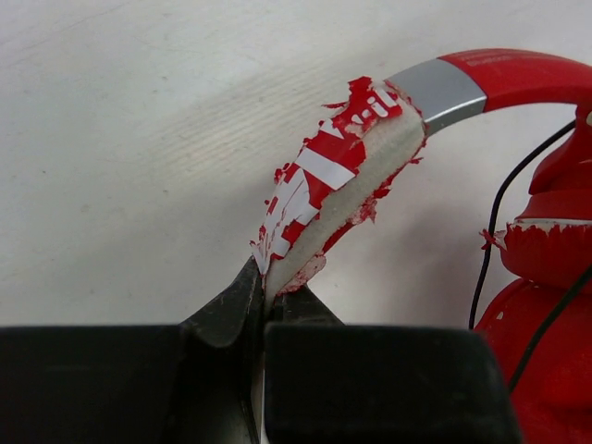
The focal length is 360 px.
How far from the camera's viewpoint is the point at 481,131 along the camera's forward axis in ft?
0.74

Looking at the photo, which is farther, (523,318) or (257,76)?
(257,76)

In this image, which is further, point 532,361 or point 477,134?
point 477,134

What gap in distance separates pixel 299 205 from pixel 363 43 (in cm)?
15.4

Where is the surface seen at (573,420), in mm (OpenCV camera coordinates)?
(108, 74, 137)

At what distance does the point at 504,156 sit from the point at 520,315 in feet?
0.39

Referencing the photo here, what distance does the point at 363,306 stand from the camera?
222 millimetres

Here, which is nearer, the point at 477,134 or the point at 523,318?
the point at 523,318

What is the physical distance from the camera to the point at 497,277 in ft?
0.79

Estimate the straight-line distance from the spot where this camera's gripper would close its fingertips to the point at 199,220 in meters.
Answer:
0.07

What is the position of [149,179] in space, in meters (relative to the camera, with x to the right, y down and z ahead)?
(-0.072, -0.024, 0.188)

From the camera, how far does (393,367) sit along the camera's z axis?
32 millimetres

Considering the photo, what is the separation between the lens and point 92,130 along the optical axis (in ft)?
0.59

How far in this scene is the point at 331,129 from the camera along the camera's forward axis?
8.9 centimetres

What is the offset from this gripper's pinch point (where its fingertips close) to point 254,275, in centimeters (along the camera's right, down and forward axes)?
(-0.6, 0.0, -3.0)

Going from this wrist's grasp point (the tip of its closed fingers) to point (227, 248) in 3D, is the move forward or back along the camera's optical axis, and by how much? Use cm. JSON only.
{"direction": "forward", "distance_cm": 5.1}

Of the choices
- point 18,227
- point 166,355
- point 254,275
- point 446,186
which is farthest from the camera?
point 446,186

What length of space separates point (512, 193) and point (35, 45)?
0.28 meters

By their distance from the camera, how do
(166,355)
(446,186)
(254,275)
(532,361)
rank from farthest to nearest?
(446,186) > (532,361) > (254,275) > (166,355)

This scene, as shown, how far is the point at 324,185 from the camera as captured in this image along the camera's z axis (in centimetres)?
8.7

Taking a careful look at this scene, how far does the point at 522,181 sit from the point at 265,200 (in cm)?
17.0

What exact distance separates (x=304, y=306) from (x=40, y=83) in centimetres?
17.2

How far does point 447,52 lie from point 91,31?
0.20 m

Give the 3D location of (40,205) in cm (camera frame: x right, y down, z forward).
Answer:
(-12.4, -1.0, 17.9)

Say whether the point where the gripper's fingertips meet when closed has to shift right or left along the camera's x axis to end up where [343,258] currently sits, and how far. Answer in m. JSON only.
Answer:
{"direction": "right", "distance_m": 0.038}

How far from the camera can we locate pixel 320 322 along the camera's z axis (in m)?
0.08

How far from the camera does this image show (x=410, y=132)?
0.08m
